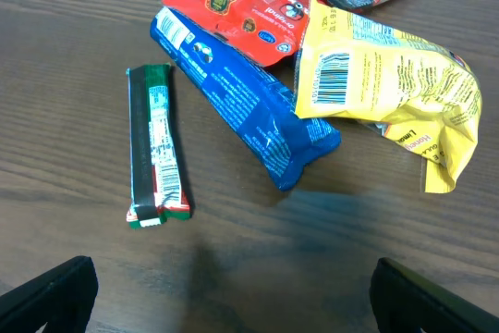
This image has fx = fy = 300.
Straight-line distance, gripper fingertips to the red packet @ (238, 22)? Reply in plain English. 18.5 cm in a straight line.
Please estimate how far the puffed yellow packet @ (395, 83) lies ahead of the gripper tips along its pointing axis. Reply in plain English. Roughly 11.0 cm.
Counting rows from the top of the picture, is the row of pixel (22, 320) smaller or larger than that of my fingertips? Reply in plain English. The row number is larger for pixel (22, 320).
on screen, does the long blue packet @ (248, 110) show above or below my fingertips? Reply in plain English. The long blue packet @ (248, 110) appears above the fingertips in the image.
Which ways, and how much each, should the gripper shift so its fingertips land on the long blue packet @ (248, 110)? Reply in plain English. Approximately 1.2 cm right, 2.0 cm up and 12.0 cm forward.
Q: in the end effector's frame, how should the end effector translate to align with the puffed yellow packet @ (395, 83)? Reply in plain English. Just 9.8 cm right and 3.9 cm up.
